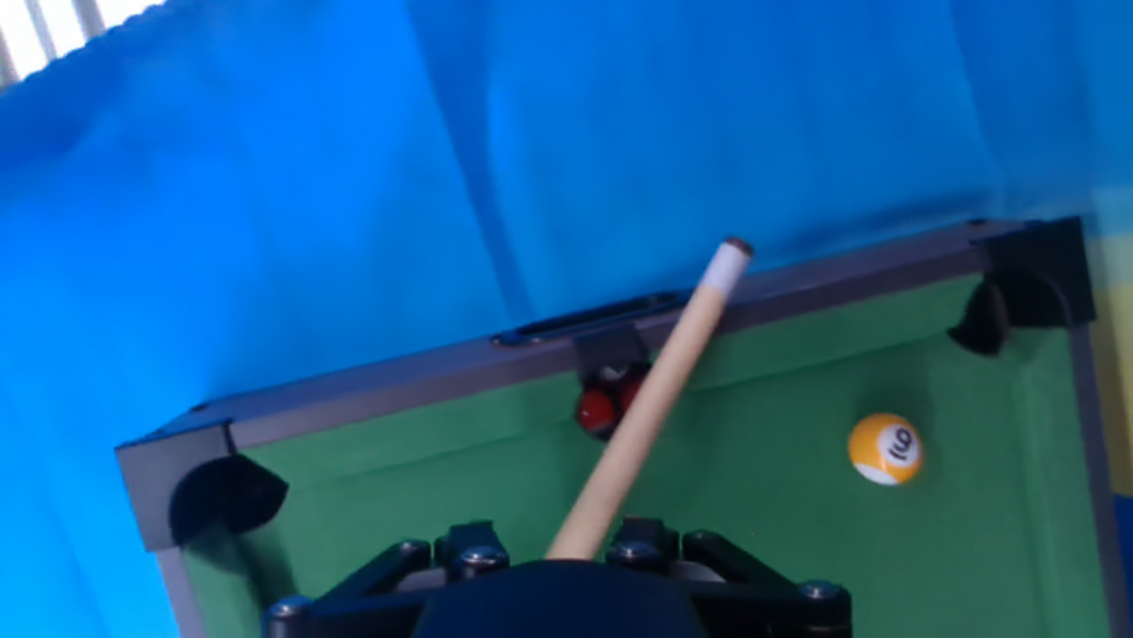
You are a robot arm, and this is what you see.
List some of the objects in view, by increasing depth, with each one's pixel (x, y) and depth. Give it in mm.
- orange striped billiard ball: [886, 449], 286 mm
- mini pool table: [976, 334], 310 mm
- red billiard ball: [597, 413], 320 mm
- red billiard ball: [629, 389], 325 mm

